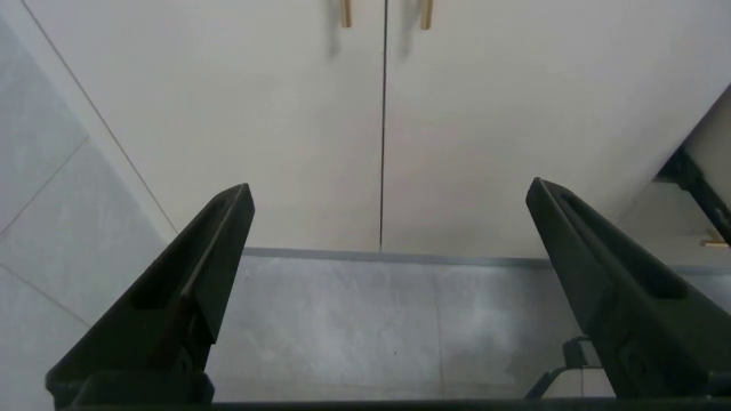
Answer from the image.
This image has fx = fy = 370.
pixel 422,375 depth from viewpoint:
660 mm.
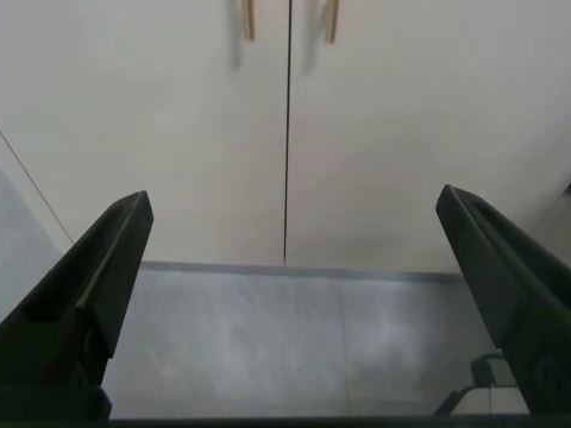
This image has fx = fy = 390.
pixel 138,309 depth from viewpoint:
754 mm.
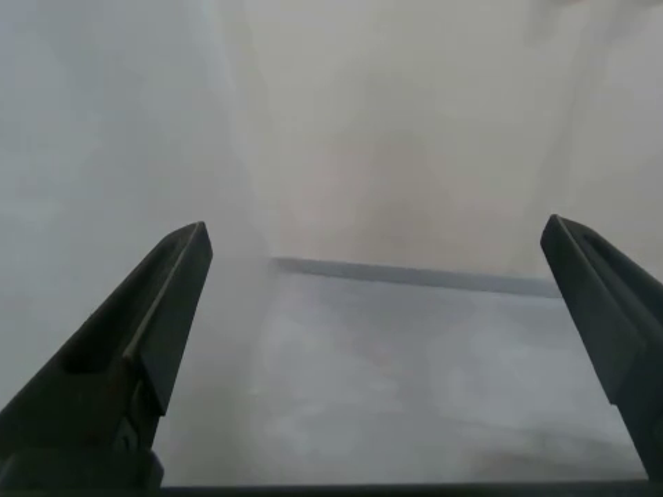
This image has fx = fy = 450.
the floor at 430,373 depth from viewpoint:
754 mm.
